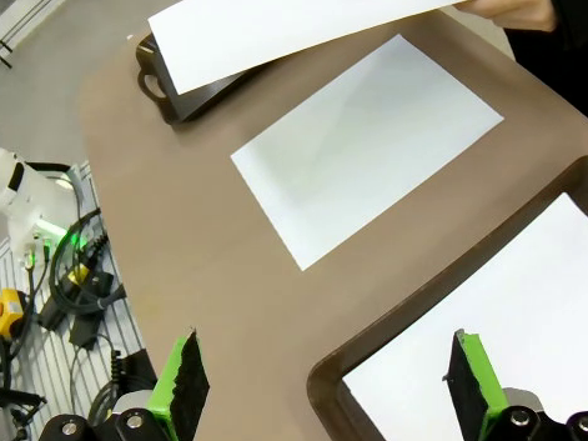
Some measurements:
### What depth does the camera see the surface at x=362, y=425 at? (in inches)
15.9 in

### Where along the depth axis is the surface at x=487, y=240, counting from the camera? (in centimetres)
41.0 cm

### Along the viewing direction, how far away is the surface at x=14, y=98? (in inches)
125.7 in

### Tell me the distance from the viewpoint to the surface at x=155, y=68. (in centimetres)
78.1 cm

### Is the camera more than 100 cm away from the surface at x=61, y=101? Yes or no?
Yes

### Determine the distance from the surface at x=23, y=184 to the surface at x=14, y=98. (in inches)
125.2 in

